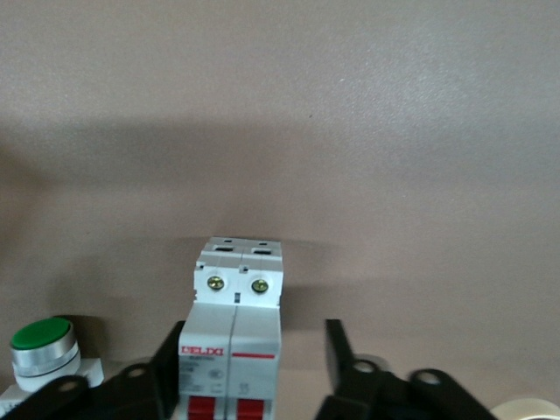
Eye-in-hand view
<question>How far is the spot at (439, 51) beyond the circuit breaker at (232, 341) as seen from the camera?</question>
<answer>The spot at (439, 51) sits 3 cm further back.</answer>
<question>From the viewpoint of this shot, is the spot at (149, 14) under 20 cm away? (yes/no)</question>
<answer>yes</answer>
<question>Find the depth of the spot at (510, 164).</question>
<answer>Estimated at 17 cm.</answer>
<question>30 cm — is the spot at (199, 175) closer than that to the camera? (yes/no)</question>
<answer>yes</answer>
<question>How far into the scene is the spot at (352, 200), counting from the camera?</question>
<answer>It's roughly 17 cm from the lens.</answer>
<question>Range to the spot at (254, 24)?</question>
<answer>Close to 15 cm.</answer>
